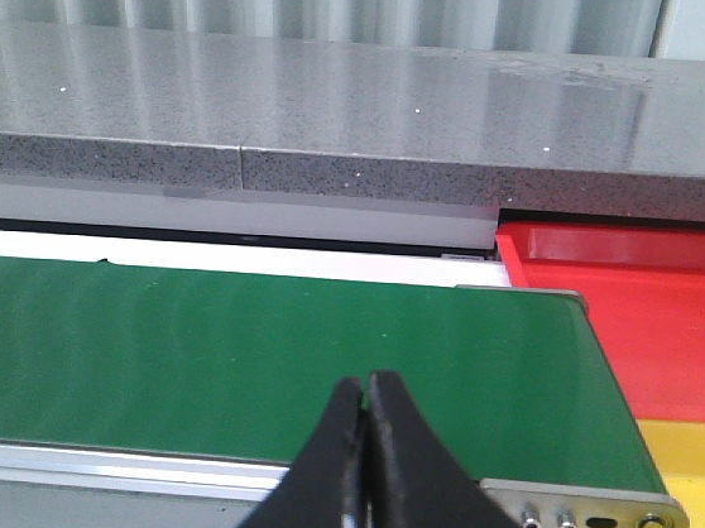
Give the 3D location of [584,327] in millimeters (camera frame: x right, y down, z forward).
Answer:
(128, 35, 343)

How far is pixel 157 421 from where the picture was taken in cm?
27.1

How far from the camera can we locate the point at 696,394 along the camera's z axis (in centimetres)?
39.6

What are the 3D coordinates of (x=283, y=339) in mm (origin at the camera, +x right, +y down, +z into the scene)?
(-36, 39, 324)

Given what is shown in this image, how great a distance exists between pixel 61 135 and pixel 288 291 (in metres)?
0.290

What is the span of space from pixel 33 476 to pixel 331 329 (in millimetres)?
149

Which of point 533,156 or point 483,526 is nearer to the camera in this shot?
point 483,526

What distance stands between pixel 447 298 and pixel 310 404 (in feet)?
0.388

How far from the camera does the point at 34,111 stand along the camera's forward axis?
0.584m

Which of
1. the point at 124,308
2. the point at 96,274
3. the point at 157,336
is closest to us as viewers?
the point at 157,336

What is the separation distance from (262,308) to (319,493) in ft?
0.899

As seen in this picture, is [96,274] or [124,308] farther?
[96,274]

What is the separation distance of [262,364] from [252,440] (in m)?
0.050

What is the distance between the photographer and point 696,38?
935 mm

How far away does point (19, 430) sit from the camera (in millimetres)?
265

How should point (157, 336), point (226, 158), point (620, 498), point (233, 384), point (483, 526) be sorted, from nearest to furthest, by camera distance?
point (483, 526)
point (620, 498)
point (233, 384)
point (157, 336)
point (226, 158)

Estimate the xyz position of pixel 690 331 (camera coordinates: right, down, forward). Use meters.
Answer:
(0.250, 0.050, 0.461)

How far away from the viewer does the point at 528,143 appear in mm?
554

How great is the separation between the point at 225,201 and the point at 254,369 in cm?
28.9

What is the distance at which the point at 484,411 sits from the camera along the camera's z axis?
0.280 meters

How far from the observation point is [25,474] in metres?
0.261

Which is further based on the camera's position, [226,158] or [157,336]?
[226,158]

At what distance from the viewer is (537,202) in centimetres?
51.4
